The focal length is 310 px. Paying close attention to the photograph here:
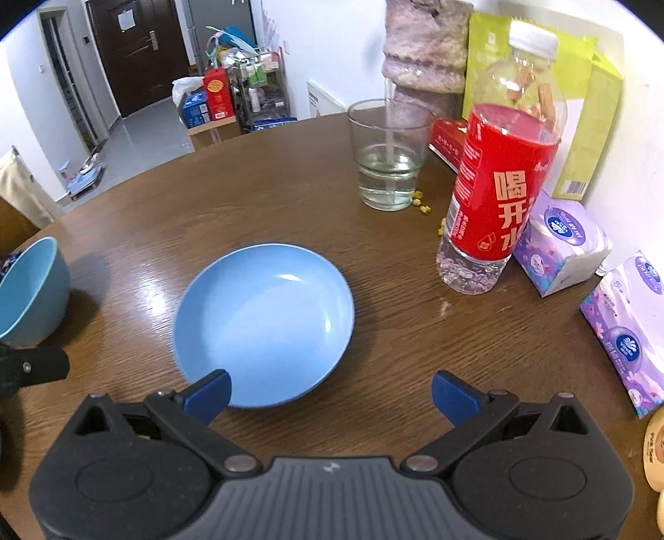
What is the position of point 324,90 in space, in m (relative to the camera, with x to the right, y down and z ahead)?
(-0.033, -0.801, 0.986)

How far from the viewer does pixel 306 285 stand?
0.853 feet

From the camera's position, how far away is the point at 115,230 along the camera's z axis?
0.360m

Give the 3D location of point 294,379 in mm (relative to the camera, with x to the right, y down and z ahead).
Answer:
(-28, 57, 219)

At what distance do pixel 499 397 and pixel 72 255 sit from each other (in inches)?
20.81

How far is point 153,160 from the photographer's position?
2.077 metres

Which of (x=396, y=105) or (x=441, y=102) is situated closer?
(x=396, y=105)

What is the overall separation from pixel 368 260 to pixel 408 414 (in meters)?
0.149

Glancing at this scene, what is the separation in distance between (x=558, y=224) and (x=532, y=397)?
0.154 metres

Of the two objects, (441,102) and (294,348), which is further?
(441,102)

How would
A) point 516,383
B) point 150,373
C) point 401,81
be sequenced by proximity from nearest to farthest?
point 516,383 → point 150,373 → point 401,81

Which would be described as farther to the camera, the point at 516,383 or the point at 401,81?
the point at 401,81

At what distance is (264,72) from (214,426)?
1772 mm

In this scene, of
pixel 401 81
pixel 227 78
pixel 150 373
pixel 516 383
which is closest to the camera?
pixel 516 383

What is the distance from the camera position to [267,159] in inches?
16.35

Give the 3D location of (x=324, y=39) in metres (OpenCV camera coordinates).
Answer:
(-0.030, -0.900, 0.785)

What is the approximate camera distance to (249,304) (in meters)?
0.262

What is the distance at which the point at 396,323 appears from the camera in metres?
0.253

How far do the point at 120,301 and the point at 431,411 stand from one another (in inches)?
12.92

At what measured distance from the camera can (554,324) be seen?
239 mm

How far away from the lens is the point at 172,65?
2872 millimetres

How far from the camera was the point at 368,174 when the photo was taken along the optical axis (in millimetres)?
298

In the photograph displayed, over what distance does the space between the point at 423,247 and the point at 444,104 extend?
24.3cm
